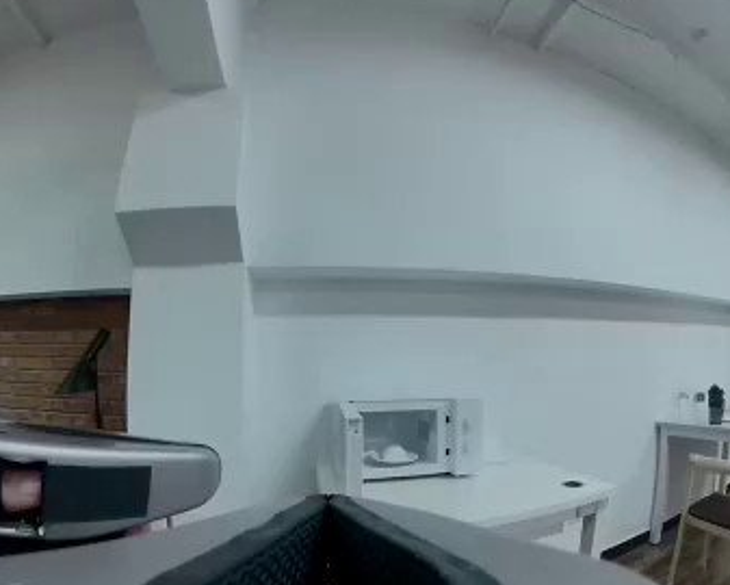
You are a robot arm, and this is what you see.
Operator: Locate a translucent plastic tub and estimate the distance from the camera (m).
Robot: Not in this picture.
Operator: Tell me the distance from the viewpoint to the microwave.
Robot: 1.15 m.
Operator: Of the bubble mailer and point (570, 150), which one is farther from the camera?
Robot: No bubble mailer in this image.
